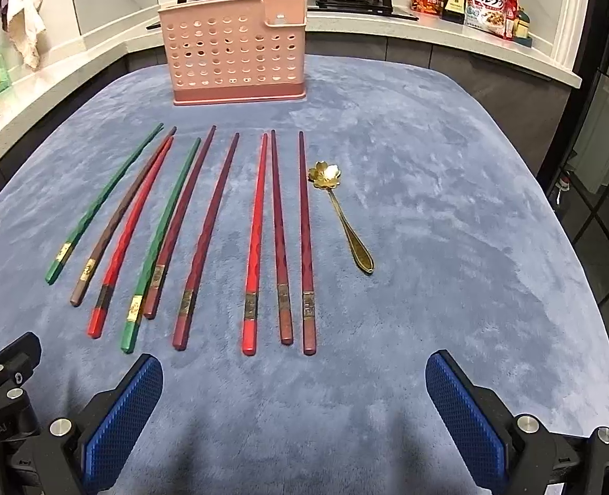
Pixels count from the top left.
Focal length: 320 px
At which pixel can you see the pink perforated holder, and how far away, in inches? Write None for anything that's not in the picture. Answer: column 238, row 55, 14.0in
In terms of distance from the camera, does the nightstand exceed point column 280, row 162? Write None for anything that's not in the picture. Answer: None
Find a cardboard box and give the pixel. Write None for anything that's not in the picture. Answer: None
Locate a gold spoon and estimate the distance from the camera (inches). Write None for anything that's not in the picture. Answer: column 343, row 218, 10.0in
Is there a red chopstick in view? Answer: yep
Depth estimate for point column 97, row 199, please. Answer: ~10.4in
